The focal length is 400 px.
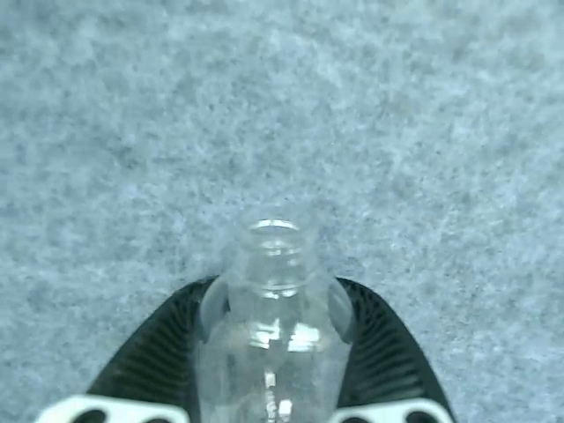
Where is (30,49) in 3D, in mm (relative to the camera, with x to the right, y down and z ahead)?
(-68, -42, 102)

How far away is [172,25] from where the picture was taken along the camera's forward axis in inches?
4.03

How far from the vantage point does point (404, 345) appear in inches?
3.58

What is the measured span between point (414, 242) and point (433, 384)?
0.052m

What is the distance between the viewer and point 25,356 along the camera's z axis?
0.433ft

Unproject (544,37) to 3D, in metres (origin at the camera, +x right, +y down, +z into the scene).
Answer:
(0.069, -0.048, 0.108)

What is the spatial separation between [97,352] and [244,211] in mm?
71

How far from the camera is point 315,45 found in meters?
0.106

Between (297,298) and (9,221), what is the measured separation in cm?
8.7

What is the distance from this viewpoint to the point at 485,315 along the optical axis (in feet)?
0.445

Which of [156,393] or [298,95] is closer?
[156,393]

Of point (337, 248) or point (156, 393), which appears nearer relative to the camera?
point (156, 393)

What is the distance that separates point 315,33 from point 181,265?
0.078 metres

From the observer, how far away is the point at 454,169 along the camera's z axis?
11.9cm

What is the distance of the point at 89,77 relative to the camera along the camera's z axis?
10.5 centimetres

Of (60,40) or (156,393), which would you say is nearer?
(156,393)

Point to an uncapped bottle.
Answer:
(273,343)

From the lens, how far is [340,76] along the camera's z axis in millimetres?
108
